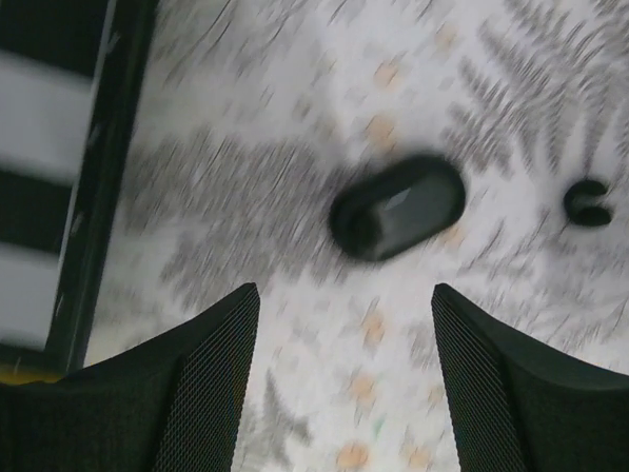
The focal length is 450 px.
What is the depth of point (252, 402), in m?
0.231
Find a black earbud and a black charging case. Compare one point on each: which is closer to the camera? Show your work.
Black earbud: pixel (589, 214), depth ~ 22.9 cm
Black charging case: pixel (399, 207), depth ~ 19.5 cm
Depths: 19.5 < 22.9
Answer: black charging case
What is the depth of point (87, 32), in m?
0.163
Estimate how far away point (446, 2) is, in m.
0.201
